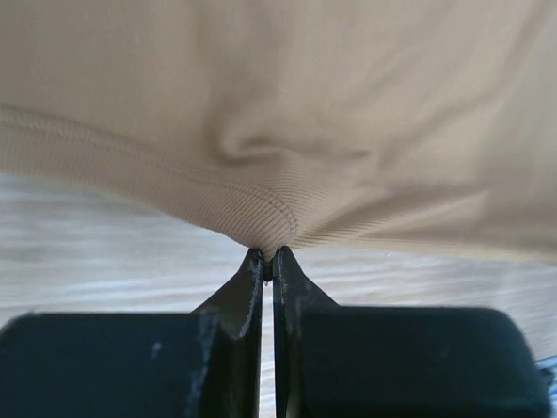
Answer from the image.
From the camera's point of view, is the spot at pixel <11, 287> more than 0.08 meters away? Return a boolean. true
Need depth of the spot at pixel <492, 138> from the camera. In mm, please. It's 255 millimeters away.
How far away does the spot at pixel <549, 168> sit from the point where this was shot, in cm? Its depth is about 29.1 centimeters.
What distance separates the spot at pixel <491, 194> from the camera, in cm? Somewhere near 27.3 centimeters.
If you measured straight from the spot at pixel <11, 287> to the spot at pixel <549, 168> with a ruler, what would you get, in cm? I get 36.2 centimeters.
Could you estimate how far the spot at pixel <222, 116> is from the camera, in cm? Maybe 17.3 centimeters.
